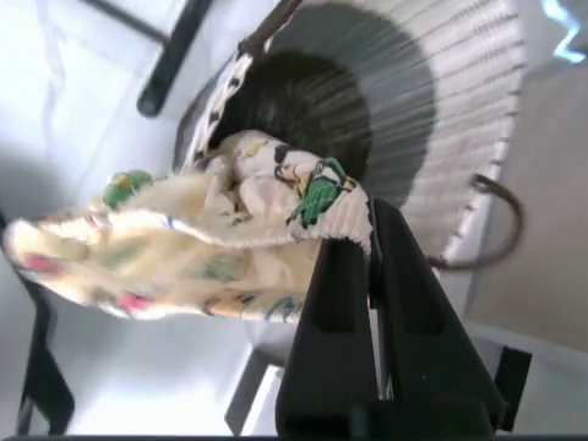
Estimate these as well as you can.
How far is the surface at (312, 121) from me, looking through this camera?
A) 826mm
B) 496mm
A

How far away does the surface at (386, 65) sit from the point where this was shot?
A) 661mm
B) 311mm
A

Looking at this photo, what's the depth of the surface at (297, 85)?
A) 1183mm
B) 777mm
B

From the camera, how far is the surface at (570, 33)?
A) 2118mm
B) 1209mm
B

